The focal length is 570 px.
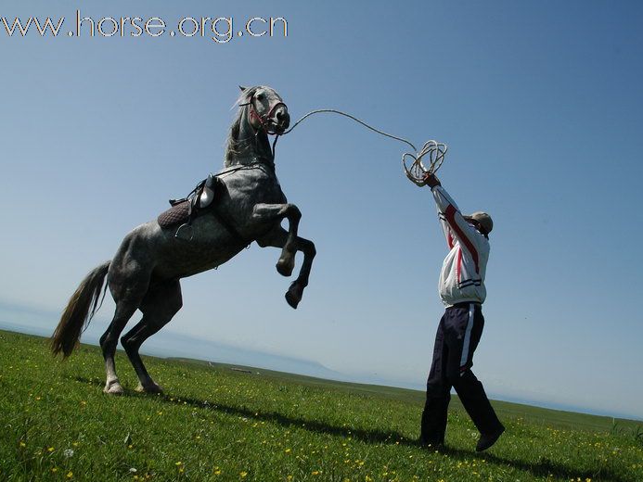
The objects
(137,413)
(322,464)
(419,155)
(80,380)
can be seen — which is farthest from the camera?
(80,380)

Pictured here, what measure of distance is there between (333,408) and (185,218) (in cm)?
386

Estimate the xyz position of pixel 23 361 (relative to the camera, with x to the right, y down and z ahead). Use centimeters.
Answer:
(-465, 189, 896)

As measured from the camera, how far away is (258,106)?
25.1 ft

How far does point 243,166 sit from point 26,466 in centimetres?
481

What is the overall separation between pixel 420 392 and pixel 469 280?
20891mm

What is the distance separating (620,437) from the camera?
9385mm

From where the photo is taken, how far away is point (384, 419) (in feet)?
27.8

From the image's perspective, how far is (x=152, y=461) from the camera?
3878 mm

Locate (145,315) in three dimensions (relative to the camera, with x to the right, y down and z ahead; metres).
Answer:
(-2.54, 1.08, 8.25)

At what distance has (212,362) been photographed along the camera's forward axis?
2469 cm

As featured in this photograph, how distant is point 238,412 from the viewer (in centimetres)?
685

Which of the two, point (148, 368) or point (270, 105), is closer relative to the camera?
point (270, 105)

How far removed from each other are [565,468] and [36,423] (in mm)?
5007

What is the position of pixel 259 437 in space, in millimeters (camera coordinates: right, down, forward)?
(-565, 1794, 5187)

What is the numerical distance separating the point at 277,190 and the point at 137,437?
3707mm

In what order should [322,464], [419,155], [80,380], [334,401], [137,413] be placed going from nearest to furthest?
[322,464] → [137,413] → [419,155] → [80,380] → [334,401]

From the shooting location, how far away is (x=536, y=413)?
60.0 ft

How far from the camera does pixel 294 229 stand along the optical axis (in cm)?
675

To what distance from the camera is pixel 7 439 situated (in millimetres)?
3775

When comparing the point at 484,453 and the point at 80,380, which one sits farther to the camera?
the point at 80,380

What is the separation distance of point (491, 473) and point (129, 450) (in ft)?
10.1

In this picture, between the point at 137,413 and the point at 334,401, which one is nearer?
the point at 137,413
